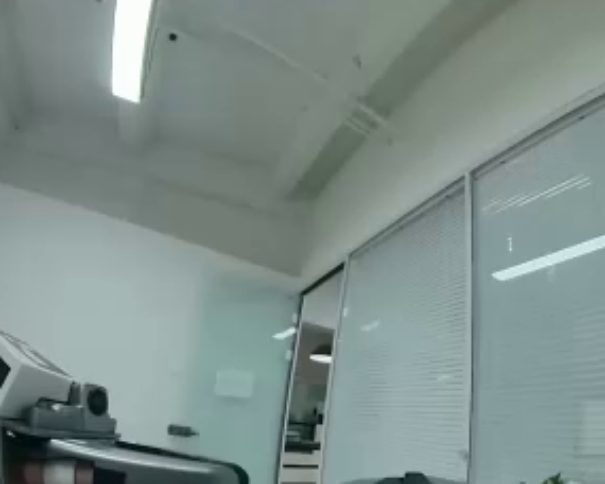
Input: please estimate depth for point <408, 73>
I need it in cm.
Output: 230.5 cm
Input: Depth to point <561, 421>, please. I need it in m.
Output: 0.566 m
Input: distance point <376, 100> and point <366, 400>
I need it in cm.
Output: 224.4 cm
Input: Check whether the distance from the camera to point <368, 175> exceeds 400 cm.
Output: No
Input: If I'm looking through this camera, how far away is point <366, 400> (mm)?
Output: 1481 mm
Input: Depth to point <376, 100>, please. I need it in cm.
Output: 255.3 cm
